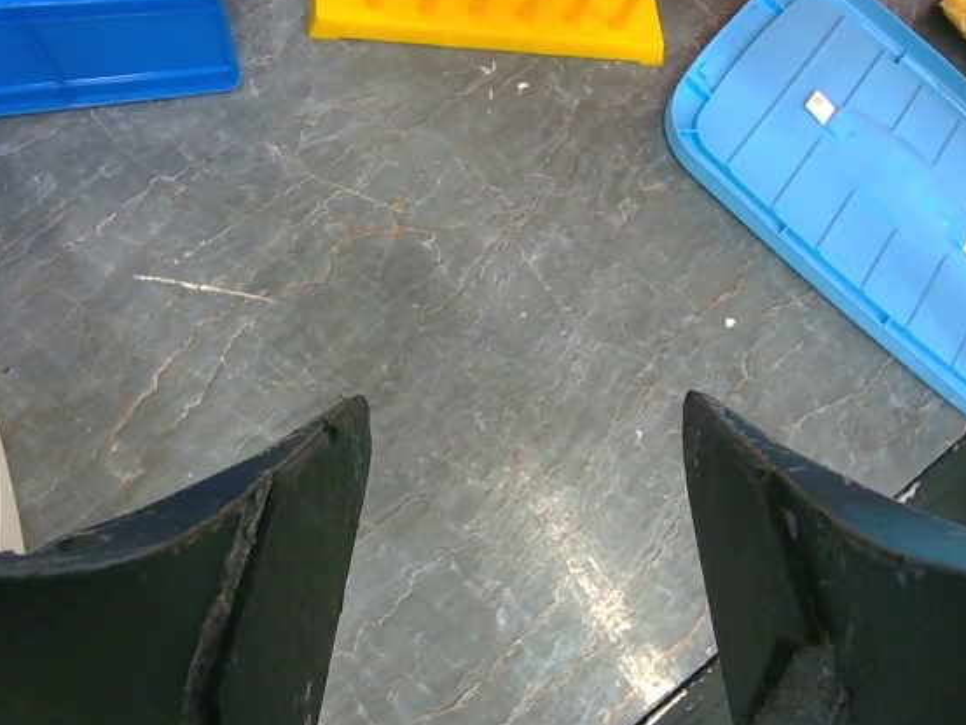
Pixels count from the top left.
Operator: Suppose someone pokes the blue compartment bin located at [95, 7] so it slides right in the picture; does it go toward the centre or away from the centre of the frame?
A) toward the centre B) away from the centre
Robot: A
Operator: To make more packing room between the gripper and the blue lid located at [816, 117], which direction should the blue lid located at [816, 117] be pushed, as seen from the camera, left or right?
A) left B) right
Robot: B
